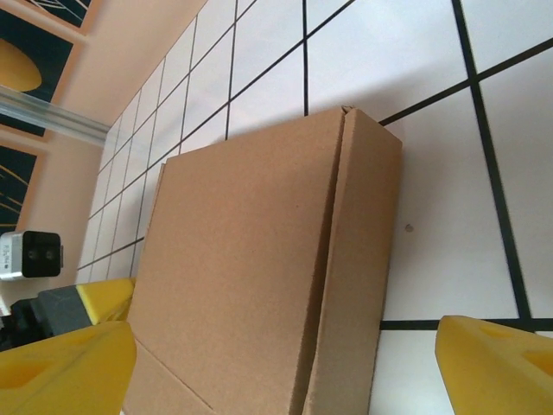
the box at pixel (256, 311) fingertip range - 6.0 cm
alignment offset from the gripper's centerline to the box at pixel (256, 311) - left by 1.1 cm, down by 3.5 cm
